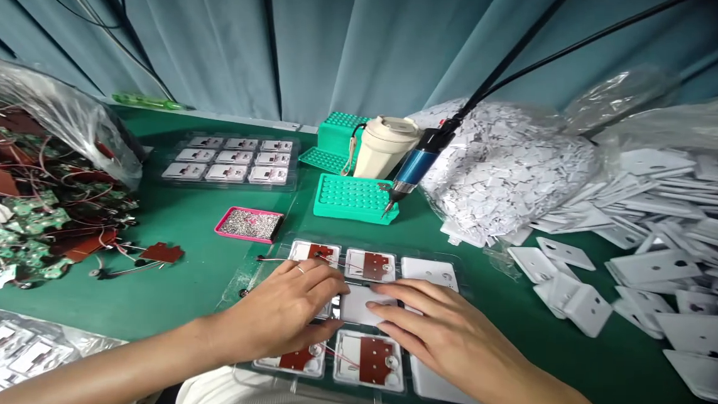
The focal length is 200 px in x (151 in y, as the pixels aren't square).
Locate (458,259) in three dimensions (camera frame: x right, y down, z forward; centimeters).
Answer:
(14.0, 11.4, 33.1)

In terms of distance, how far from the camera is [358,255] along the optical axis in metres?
0.294

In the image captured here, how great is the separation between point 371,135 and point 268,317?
13.40 inches

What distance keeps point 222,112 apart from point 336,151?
39.9 centimetres

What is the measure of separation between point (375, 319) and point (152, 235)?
34.6cm

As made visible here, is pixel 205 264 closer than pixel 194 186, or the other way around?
pixel 205 264

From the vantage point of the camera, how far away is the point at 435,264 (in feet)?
1.018

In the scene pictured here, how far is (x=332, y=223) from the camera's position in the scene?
13.22 inches

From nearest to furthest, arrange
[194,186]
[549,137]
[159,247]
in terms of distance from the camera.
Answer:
[159,247], [194,186], [549,137]

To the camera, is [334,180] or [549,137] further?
[549,137]

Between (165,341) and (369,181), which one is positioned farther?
(369,181)

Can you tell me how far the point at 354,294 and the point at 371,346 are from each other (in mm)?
66

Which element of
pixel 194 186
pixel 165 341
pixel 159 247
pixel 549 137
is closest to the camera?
pixel 165 341

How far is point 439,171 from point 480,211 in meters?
0.108

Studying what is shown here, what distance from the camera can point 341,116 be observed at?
46.6cm

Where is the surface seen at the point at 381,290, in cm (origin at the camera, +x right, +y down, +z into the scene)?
(2.5, 14.1, 24.3)

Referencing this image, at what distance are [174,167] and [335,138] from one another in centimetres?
34.5

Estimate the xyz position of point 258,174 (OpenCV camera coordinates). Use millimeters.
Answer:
(-195, -71, 353)

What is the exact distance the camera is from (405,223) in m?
0.379

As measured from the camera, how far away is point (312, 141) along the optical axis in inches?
20.33

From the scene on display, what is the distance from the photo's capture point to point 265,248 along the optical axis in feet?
0.891

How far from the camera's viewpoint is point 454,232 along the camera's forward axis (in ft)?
1.263

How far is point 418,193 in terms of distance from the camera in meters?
0.432
